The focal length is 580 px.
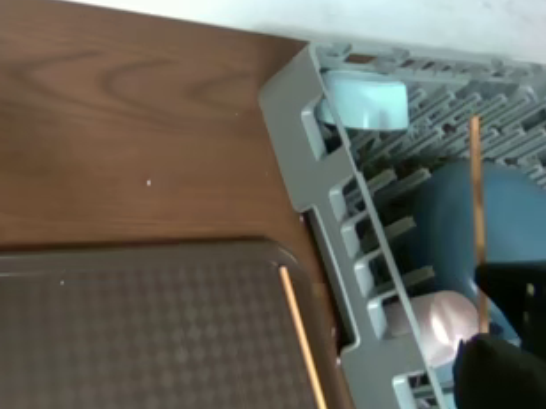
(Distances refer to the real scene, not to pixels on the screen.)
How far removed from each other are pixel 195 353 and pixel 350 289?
0.167 m

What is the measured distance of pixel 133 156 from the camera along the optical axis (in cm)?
57.0

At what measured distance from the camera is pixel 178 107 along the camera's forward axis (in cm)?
62.7

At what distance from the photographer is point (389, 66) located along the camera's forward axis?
0.710 m

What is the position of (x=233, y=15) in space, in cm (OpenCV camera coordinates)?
(-5.0, -23.5, 70.0)

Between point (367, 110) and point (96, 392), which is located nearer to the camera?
point (96, 392)

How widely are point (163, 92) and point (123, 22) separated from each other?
0.099 metres

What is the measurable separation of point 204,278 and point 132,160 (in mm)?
138

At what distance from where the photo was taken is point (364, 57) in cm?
71.5

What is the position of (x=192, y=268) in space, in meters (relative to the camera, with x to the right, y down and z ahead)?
(-0.080, 0.061, 0.557)

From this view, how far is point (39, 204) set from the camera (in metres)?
0.497

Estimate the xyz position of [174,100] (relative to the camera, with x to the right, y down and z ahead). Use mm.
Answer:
(-110, -116, 628)

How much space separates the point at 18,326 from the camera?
447 mm

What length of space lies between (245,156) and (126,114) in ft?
0.469

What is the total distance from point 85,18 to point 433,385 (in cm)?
50.1

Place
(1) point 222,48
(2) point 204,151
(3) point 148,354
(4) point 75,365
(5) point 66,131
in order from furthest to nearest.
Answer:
(1) point 222,48
(2) point 204,151
(5) point 66,131
(3) point 148,354
(4) point 75,365

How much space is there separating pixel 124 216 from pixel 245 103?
0.224 metres

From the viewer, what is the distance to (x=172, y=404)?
49.5cm

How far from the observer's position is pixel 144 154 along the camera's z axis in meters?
0.578

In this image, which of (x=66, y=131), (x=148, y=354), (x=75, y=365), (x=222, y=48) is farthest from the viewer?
(x=222, y=48)

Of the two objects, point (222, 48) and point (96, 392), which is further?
point (222, 48)

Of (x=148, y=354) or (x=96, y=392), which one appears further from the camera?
(x=148, y=354)

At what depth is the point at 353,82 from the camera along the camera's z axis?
63.2 centimetres
